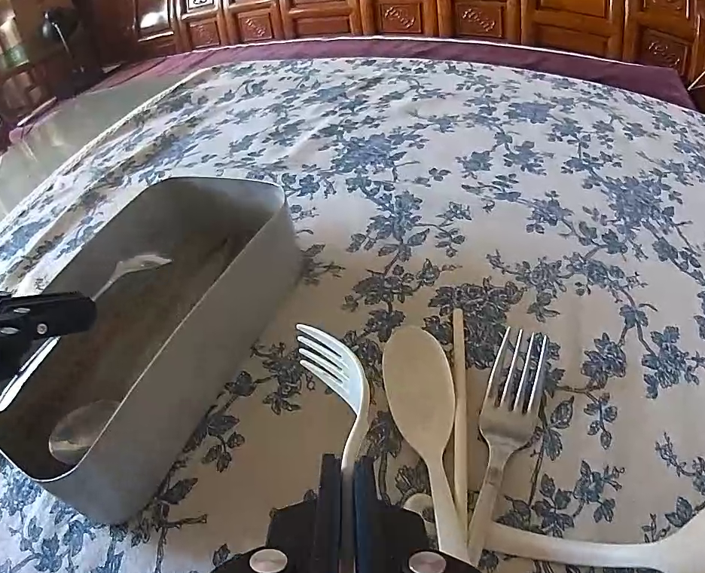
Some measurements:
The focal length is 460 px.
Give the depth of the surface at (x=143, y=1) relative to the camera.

That's 145.8 centimetres.

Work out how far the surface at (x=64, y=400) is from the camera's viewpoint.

I'd estimate 24.6 centimetres.

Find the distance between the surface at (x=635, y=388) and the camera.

20.4 centimetres, roughly.

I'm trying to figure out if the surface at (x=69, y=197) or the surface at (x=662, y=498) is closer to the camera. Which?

The surface at (x=662, y=498) is nearer.

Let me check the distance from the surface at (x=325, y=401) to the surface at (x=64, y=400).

Roughly 17.1 centimetres in a straight line.

